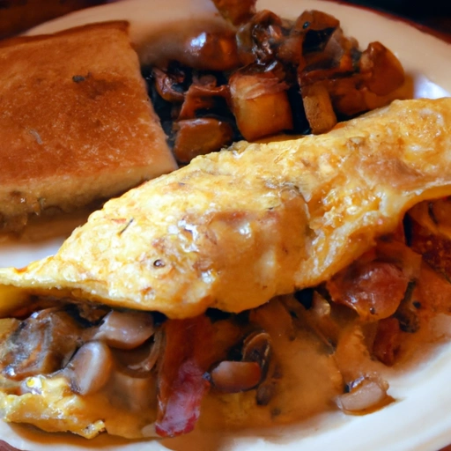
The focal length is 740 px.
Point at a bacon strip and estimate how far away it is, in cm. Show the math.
Location: (183, 374)
Opposite edges: (173, 436), (193, 318)
Size in pixels = √((193 - 173)² + (436 - 318)²) = 120 px
Physical size ≈ 4.0 cm
Distance = focal length × physical size / size in pixels = 740 × 4.0 / 120 = 24.7 cm
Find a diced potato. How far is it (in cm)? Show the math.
Location: (260, 105)
Opposite edges: (240, 73), (277, 133)
Size in pixels = √((277 - 240)² + (133 - 73)²) = 70 px
Physical size ≈ 3.0 cm
Distance = focal length × physical size / size in pixels = 740 × 3.0 / 70 = 31.7 cm
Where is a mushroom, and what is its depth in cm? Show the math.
Location: (124, 329)
Opposite edges: (88, 334), (152, 325)
Size in pixels = √((152 - 88)² + (334 - 325)²) = 65 px
Physical size ≈ 2.2 cm
Distance = focal length × physical size / size in pixels = 740 × 2.2 / 65 = 25.0 cm
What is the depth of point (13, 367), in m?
0.248
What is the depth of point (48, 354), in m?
0.247
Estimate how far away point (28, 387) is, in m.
0.242
